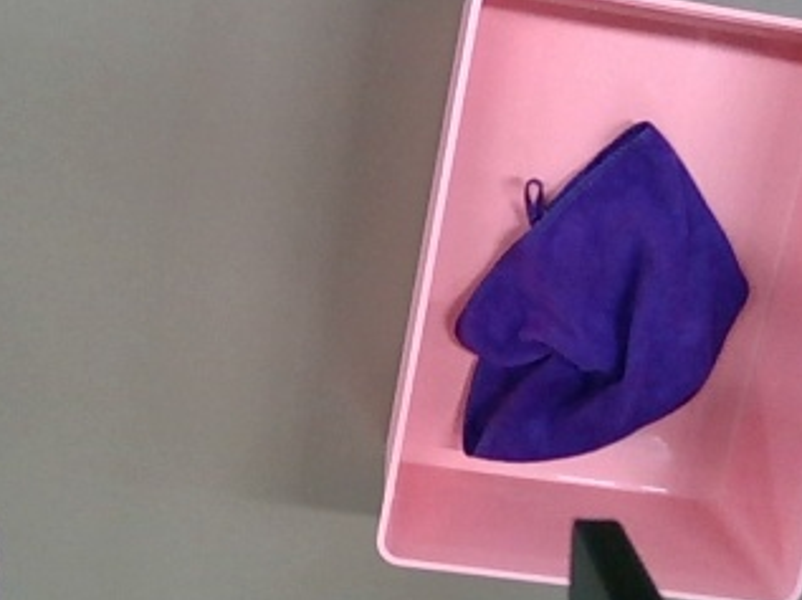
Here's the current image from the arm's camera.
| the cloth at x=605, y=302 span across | 0.192 metres |
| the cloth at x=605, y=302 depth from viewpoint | 0.579 metres |
